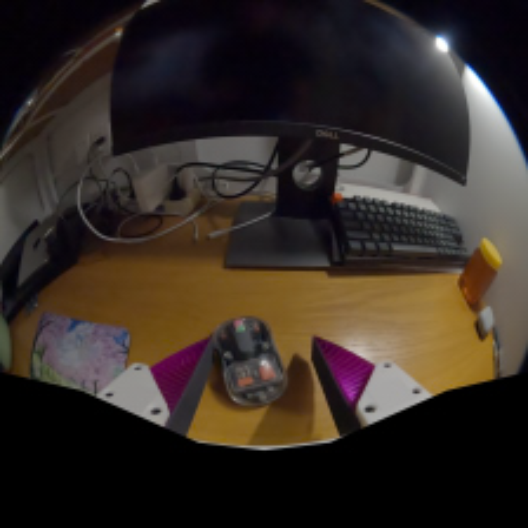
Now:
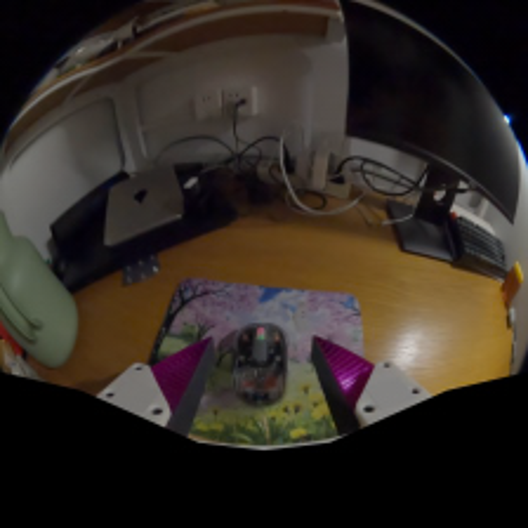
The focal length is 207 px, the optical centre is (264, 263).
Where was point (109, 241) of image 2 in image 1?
[19, 283]
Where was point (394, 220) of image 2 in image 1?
[235, 226]
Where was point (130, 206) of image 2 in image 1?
[30, 253]
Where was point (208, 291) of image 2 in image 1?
[49, 321]
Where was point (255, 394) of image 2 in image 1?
moved
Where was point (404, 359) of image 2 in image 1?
hidden
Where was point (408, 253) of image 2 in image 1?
[235, 269]
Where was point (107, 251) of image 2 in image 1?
[18, 290]
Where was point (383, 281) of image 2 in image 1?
[171, 313]
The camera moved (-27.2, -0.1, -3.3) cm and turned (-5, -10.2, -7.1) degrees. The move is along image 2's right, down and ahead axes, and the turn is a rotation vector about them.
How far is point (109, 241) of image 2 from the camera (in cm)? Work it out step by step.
In image 1: (19, 283)
Lens distortion: too large to triangulate
Estimated depth: about 30.4 cm
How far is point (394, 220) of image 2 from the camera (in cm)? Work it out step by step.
In image 1: (235, 226)
Lens distortion: too large to triangulate
Estimated depth: about 38.6 cm
